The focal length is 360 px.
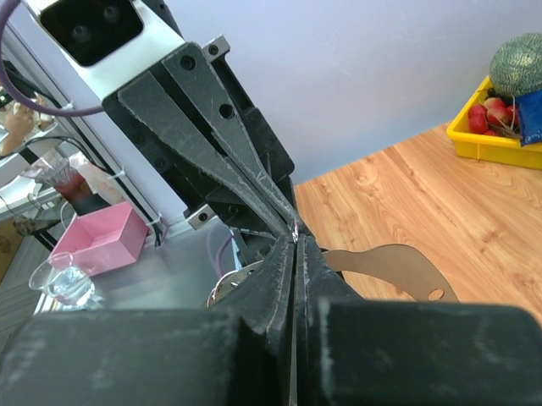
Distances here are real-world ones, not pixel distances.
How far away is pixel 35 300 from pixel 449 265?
2.442m

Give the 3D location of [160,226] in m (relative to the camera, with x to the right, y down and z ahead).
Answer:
(-0.250, 0.053, 0.846)

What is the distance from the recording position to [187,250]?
781 millimetres

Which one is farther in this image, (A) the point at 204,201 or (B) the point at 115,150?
(B) the point at 115,150

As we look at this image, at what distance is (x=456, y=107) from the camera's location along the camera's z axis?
0.828 meters

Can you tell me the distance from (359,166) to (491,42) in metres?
0.393

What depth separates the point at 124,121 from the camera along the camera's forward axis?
0.649 ft

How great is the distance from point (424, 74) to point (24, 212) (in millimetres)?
1297

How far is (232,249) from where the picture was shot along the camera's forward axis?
28.96 inches

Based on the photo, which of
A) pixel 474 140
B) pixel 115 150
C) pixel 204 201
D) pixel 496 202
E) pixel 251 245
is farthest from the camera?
pixel 115 150

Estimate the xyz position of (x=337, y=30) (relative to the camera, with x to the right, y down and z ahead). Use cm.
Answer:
(12.8, -33.0, 68.5)

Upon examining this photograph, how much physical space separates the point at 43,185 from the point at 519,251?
4.336 ft

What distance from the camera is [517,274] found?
484 mm

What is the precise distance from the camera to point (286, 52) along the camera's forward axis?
69.3 cm

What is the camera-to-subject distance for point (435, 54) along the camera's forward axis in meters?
0.745

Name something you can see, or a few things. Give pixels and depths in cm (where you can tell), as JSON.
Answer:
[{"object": "plastic cup", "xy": [65, 283], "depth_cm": 74.9}, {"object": "pink box", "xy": [105, 237]}]

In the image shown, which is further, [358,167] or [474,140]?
[358,167]

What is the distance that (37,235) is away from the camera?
63.79 inches
